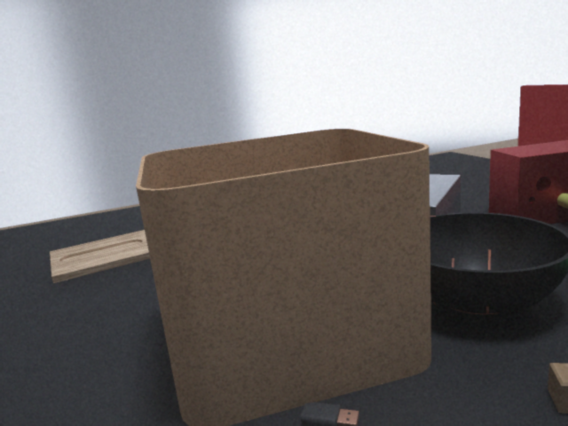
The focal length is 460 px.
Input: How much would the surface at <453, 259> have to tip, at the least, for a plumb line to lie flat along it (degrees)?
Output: 42
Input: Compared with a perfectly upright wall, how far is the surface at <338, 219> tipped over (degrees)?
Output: 0
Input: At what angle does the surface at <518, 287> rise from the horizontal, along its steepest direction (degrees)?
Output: 76
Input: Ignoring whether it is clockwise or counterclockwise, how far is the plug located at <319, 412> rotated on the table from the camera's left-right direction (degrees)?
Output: 16
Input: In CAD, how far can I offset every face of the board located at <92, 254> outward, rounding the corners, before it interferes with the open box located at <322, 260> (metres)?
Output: 0.19
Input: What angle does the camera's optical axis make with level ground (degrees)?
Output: 17
